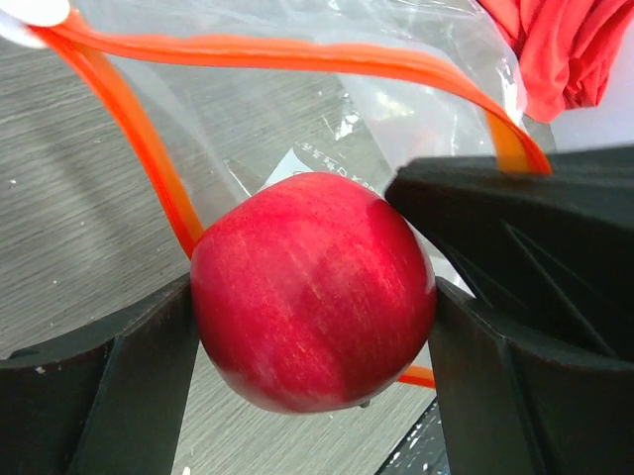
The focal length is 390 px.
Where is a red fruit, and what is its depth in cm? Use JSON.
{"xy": [313, 287], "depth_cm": 9.8}
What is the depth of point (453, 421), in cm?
11.2
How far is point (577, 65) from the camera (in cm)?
48.0
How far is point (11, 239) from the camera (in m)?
0.187
